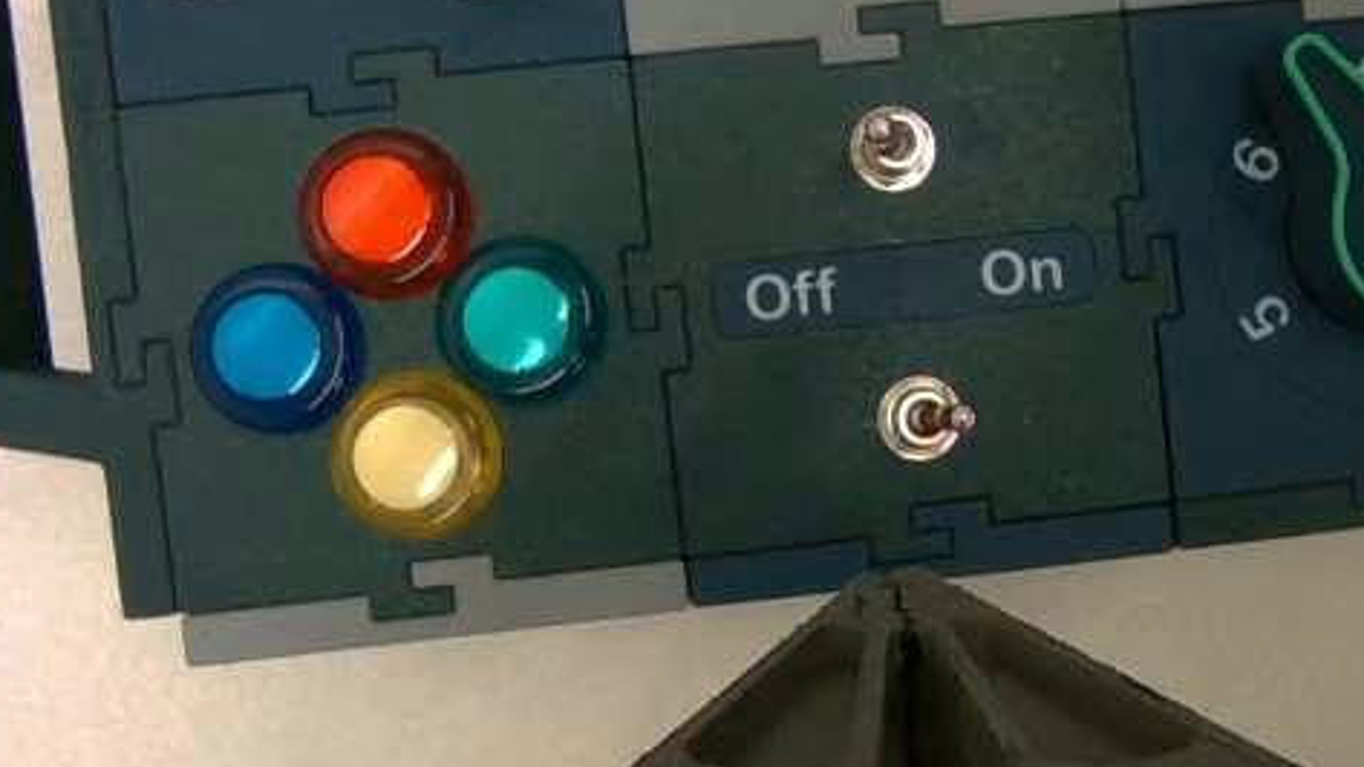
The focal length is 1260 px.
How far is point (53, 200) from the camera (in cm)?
30.8
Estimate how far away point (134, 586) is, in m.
0.243
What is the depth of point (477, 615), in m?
0.248
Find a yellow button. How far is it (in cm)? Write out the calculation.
Position in the image: (413, 436)
Edges: (359, 514), (477, 396)
Size in pixels = √((477 - 359)² + (514 - 396)²) = 167 px
Actual size ≈ 3.2 cm
Depth = focal length × actual size / size in pixels = 1260 × 3.2 / 167 = 24.1 cm
